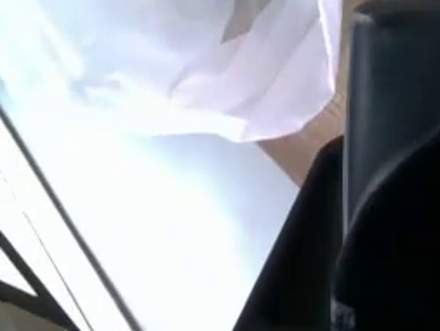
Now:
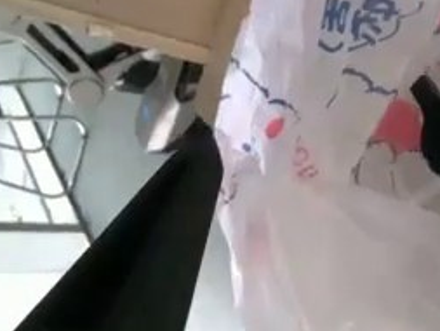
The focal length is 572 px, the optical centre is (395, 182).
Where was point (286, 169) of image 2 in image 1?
out of view
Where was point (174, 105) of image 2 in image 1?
out of view
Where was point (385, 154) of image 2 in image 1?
out of view
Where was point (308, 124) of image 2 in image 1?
out of view
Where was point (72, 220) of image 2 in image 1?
out of view
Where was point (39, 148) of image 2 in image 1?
out of view
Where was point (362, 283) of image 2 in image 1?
out of view
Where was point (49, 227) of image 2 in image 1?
out of view
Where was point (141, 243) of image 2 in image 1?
on the gripper
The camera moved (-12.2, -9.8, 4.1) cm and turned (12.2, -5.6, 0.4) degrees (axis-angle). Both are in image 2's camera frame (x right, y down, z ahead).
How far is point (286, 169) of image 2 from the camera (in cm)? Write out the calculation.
Same point in image 1: out of view, so can't triangulate
Estimated depth ≈ 30.4 cm
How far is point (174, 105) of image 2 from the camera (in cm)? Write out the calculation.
Same point in image 1: out of view, so can't triangulate
Estimated depth ≈ 166.6 cm
